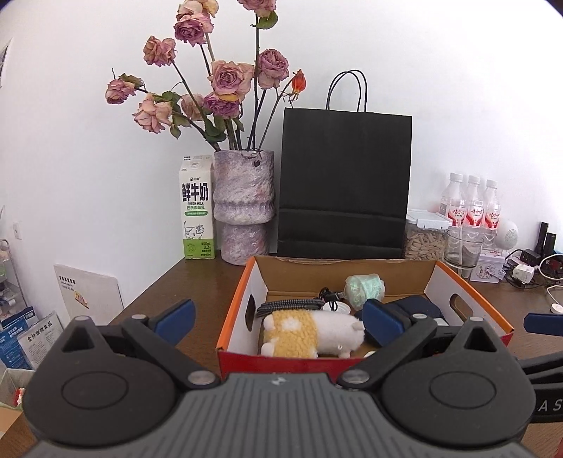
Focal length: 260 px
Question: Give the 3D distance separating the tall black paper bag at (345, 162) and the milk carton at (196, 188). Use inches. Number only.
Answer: 12.3

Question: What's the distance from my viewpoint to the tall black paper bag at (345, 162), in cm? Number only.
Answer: 47.7

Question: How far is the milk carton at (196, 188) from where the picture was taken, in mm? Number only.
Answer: 543

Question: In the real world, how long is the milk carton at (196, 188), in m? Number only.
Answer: 0.233

